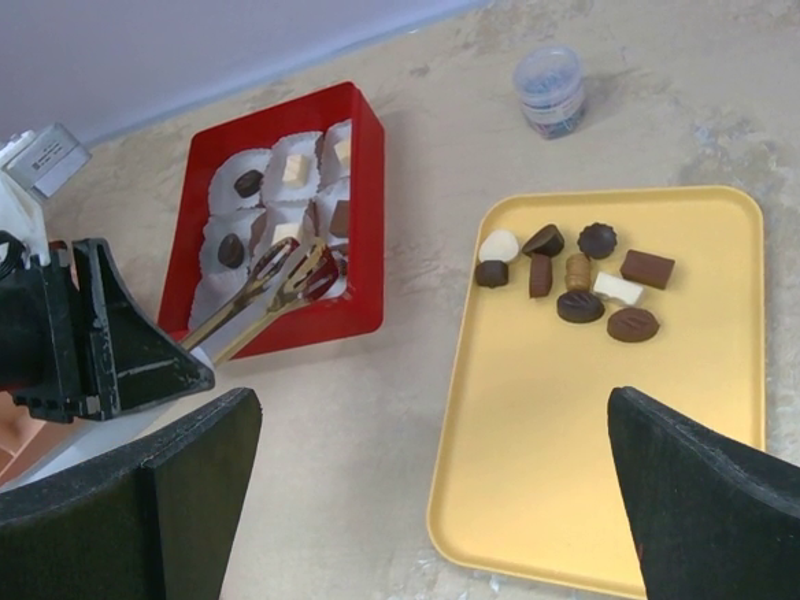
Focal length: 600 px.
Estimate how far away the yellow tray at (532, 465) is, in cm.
46.0
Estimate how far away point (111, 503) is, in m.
0.082
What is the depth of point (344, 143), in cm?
61.4
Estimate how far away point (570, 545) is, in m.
0.403
